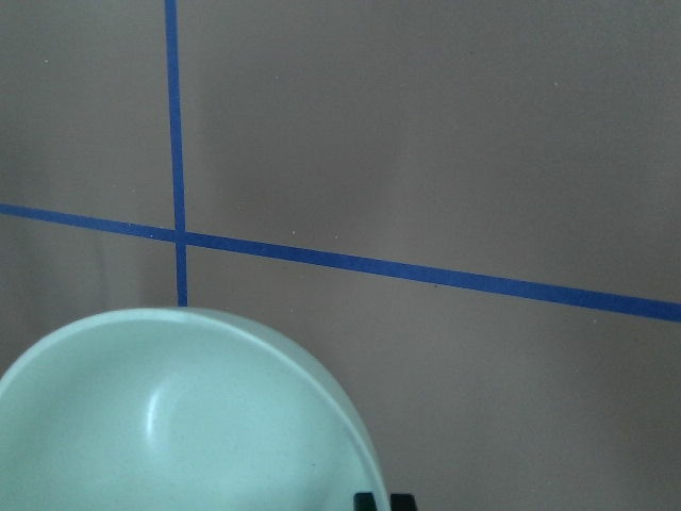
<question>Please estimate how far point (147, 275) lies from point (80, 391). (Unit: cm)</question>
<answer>23.2</answer>
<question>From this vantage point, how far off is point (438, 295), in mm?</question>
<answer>306</answer>
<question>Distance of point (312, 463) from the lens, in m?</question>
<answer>0.186</answer>
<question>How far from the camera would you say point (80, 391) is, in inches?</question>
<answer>7.1</answer>
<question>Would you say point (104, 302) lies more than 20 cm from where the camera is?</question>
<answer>Yes.</answer>
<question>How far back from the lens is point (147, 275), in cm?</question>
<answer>40.1</answer>
